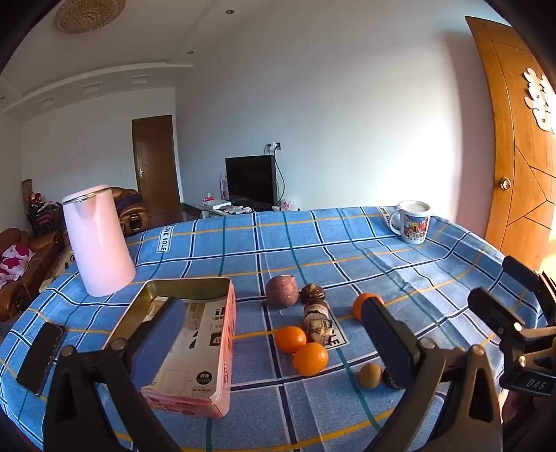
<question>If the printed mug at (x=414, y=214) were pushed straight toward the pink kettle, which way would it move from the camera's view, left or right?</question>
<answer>left</answer>
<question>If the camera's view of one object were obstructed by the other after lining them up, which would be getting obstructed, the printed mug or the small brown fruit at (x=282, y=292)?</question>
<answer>the printed mug</answer>
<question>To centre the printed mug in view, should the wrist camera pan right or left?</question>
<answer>right</answer>
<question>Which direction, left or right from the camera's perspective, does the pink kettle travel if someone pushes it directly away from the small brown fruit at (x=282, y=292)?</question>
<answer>left</answer>
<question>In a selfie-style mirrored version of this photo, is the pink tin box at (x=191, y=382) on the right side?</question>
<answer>yes</answer>
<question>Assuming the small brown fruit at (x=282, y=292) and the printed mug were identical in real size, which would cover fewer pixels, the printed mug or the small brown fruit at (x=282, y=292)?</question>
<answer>the printed mug</answer>
